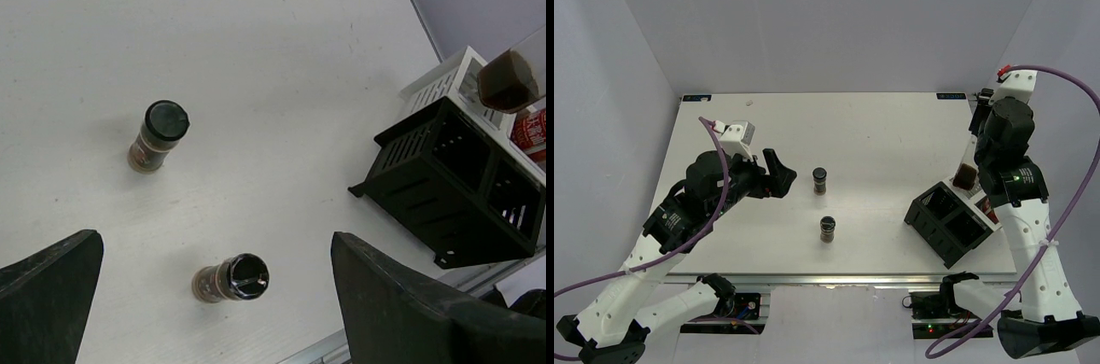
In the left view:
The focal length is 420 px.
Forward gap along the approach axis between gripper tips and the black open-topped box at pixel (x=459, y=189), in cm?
about 22.2 cm
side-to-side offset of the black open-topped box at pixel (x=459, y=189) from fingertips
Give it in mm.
right by 262 mm
